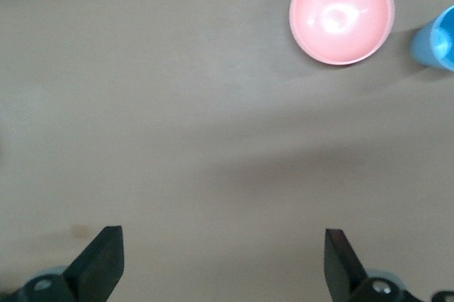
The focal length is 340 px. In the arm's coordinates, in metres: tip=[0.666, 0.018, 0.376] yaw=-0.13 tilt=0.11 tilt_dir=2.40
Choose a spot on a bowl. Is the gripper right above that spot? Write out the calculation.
Bowl: pixel (342, 7)
Where the gripper would land: (262, 136)
Gap right in the picture ≈ 0.119 m
Gap up in the picture ≈ 0.191 m
Picture right, in the arm's axes = (cos(yaw), sin(yaw)) = (cos(-0.13), sin(-0.13)) = (0.992, -0.130)
Picture up, in the arm's axes = (-sin(yaw), cos(yaw)) = (0.130, 0.992)
Move = gap right × picture right + gap up × picture up = 0.119 × (0.992, -0.130) + 0.191 × (0.130, 0.992) = (0.143, 0.174) m
New position = tip + move = (0.666, 0.018) + (0.143, 0.174) = (0.809, 0.192) m
Distance to move = √(0.143² + 0.174²) = 0.225 m
Lined up (within 0.02 m)? 0.225 ≥ 0.02, so no
